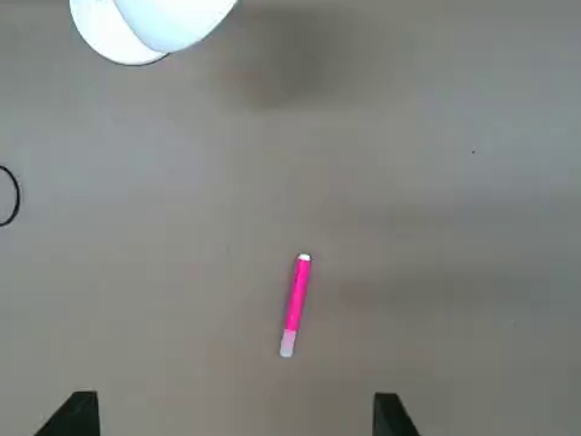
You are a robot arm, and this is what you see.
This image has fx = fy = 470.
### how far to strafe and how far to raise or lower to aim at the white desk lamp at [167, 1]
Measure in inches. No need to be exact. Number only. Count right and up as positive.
-2, 7

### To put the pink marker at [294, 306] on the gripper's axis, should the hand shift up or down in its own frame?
down

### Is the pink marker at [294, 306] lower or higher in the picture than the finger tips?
higher

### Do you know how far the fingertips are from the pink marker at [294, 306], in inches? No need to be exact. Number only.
17

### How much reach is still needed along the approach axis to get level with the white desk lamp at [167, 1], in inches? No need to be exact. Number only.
6

